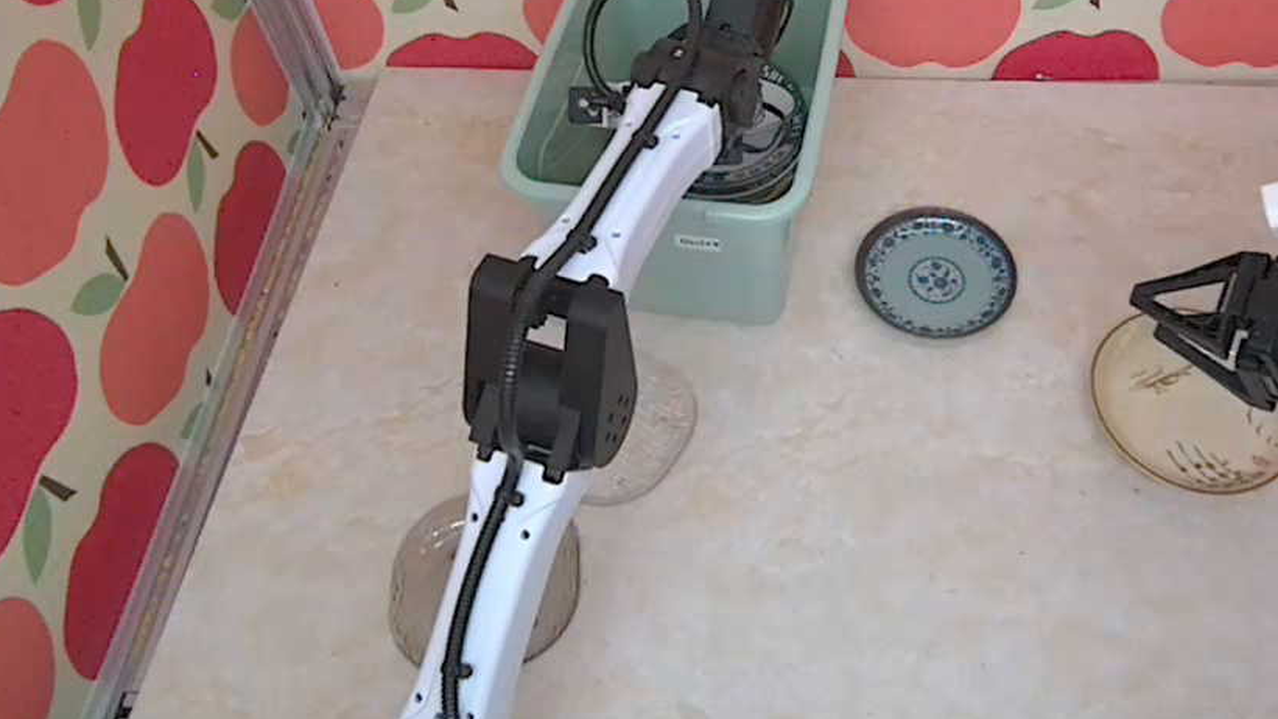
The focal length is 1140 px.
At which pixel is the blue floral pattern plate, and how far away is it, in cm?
(920, 273), 107.4 cm
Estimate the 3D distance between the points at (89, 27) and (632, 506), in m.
0.567
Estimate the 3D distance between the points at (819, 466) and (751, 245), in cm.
19.7
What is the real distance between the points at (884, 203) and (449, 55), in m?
0.500
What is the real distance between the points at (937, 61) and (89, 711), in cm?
97.0
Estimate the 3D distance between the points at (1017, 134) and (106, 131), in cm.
83.0
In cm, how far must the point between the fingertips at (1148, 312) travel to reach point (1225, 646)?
30.0
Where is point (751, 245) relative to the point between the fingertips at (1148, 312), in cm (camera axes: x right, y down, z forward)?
-27.2, -3.7, 17.7
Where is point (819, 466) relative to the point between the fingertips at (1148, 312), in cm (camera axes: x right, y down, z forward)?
-21.6, 15.1, 20.4
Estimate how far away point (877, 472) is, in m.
0.956
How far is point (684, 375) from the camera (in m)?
1.020
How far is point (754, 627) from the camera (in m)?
0.873
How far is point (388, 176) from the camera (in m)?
1.173
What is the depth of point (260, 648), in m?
0.857
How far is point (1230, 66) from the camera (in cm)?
126.0
